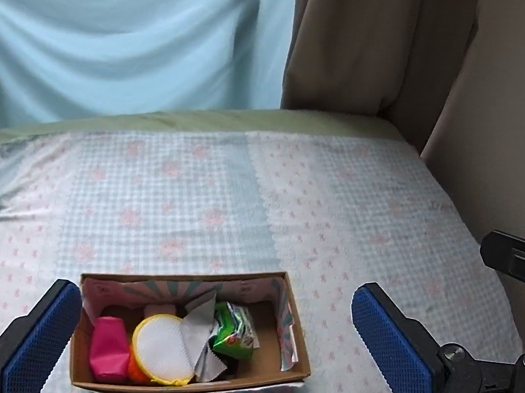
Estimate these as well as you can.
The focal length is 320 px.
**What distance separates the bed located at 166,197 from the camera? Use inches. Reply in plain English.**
The bed located at 166,197 lies at roughly 27.4 in from the camera.

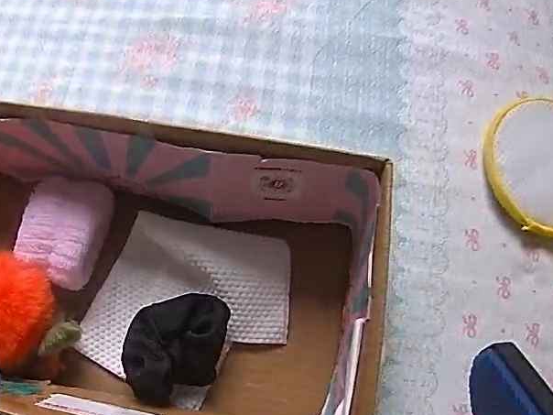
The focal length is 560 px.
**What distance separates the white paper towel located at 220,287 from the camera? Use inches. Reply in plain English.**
The white paper towel located at 220,287 lies at roughly 13.8 in from the camera.

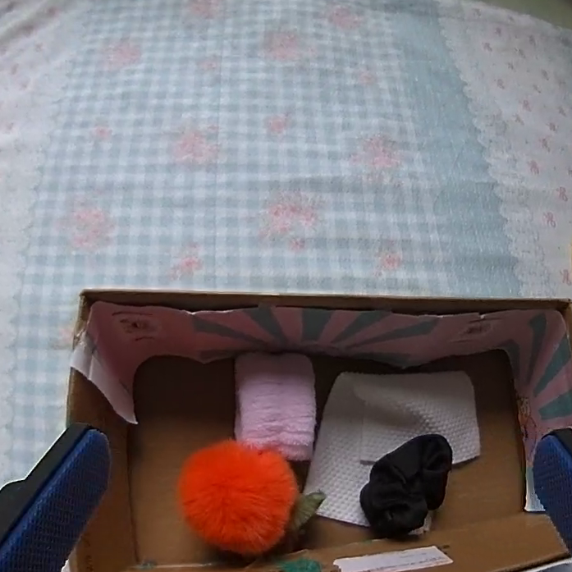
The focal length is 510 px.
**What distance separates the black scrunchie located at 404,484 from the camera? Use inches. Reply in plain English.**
The black scrunchie located at 404,484 lies at roughly 12.5 in from the camera.

